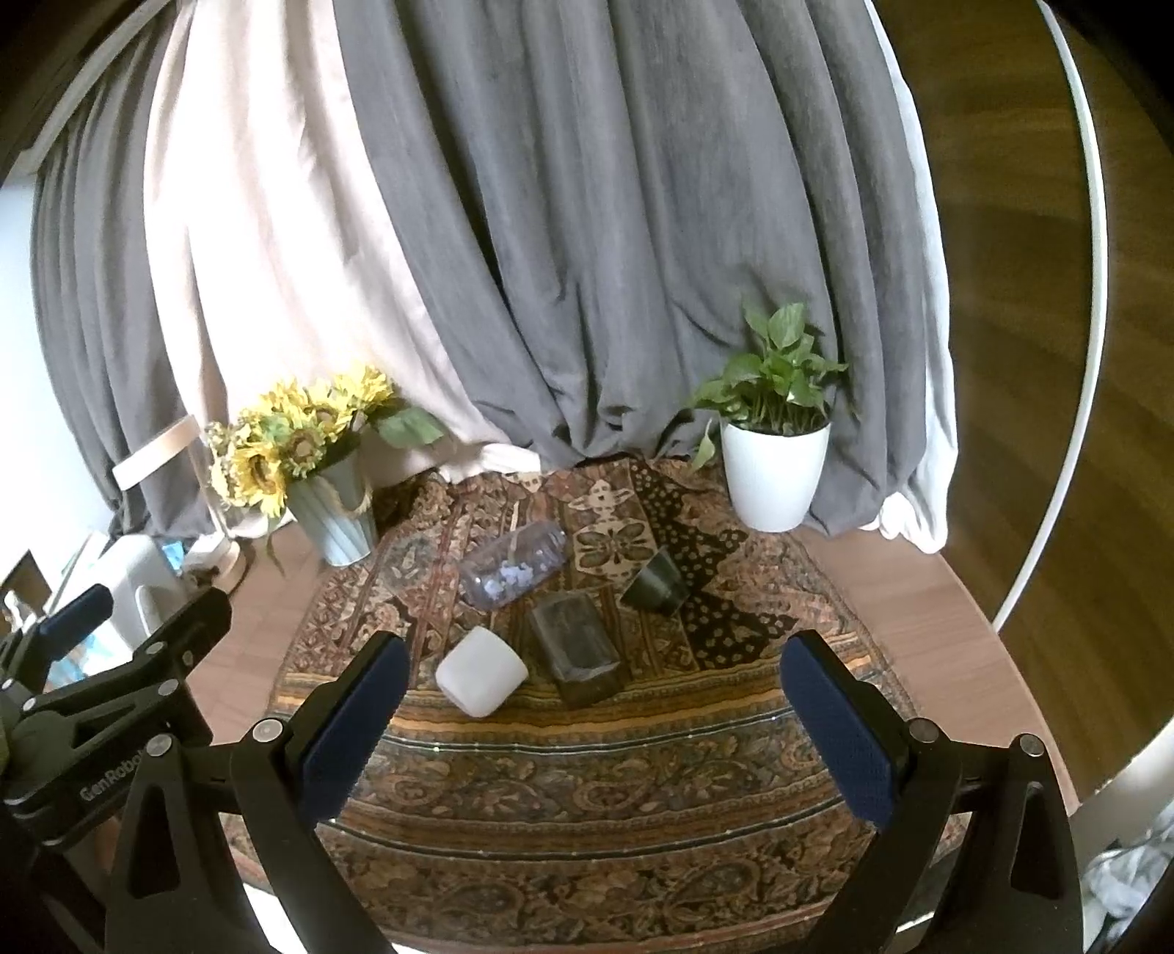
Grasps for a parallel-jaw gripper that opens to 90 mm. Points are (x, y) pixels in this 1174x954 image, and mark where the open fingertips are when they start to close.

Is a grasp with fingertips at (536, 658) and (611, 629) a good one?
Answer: Yes

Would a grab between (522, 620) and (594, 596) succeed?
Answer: No

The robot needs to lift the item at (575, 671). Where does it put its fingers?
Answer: [[535, 659], [616, 633]]

